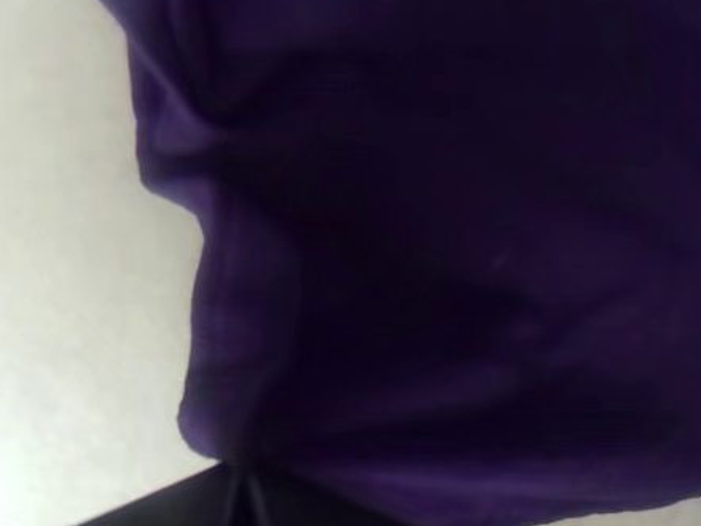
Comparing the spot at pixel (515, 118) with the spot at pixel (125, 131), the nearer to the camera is the spot at pixel (125, 131).
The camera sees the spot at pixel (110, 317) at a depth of 0.132 m.
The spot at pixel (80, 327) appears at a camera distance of 0.129 m.
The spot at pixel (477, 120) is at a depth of 0.167 m.
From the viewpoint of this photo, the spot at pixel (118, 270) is 0.134 m away.
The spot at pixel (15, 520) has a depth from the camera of 0.118 m.
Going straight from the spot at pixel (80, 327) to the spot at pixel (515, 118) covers 0.147 m.
